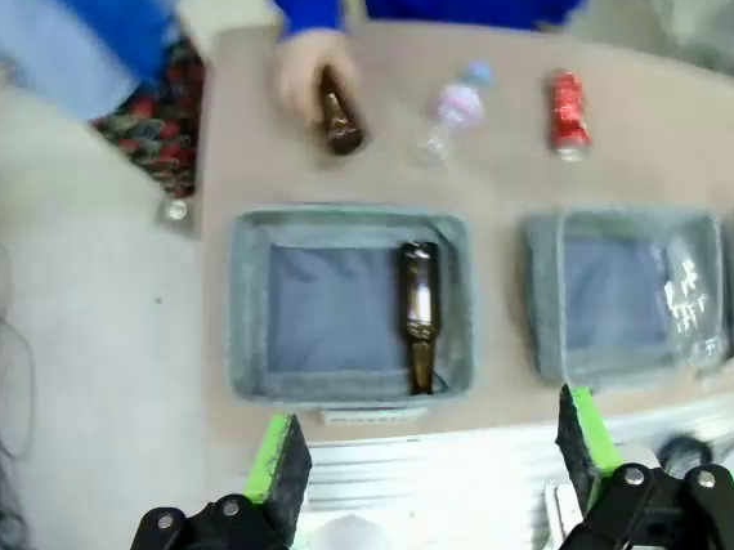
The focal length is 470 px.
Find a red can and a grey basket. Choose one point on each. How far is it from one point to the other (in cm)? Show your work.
Red can: at (568, 129), depth ≈ 62.2 cm
Grey basket: at (313, 335), depth ≈ 57.7 cm
Difference in the image plane ≈ 45.4 cm
Depth difference = 62.2 - 57.7 = 4.5 cm
Distance = √(difference in the image plane² + depth difference²) = √(45.4² + 4.5²) = 45.6 cm
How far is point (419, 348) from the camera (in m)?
0.557
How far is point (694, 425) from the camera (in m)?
0.809
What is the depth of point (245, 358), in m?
0.523
